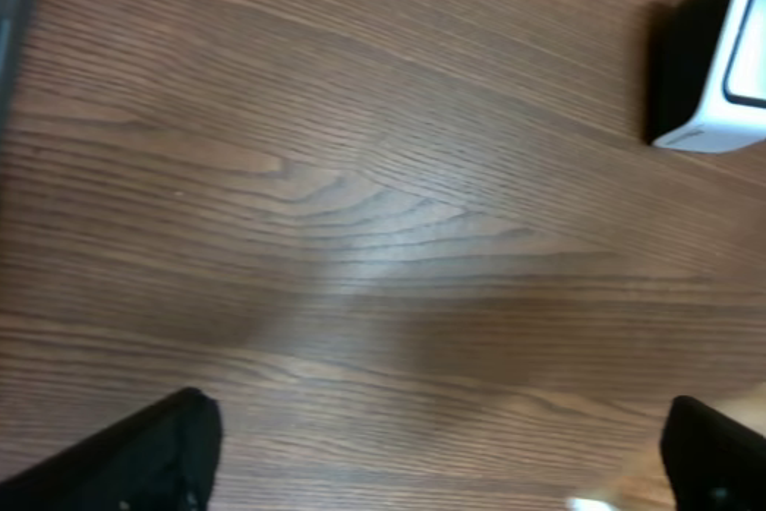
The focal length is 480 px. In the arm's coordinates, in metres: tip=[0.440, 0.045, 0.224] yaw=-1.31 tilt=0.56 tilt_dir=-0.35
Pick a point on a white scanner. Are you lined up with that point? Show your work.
White scanner: at (741, 57)
Where the gripper would land: (317, 295)
Offset right in the image ≈ 0.281 m
Offset up in the image ≈ 0.167 m
Image right, in the arm's axes = (cos(yaw), sin(yaw)) = (cos(-1.31), sin(-1.31)) = (0.258, -0.966)
Image up, in the arm's axes = (-sin(yaw), cos(yaw)) = (0.966, 0.258)
Move = offset right × image right + offset up × image up = 0.281 × (0.258, -0.966) + 0.167 × (0.966, 0.258) = (0.234, -0.228) m
Goal = tip + move = (0.440, 0.045) + (0.234, -0.228) = (0.674, -0.183) m
Distance to move = √(0.234² + (-0.228)²) = 0.327 m
Lined up (within 0.02 m)? 0.327 ≥ 0.02, so no
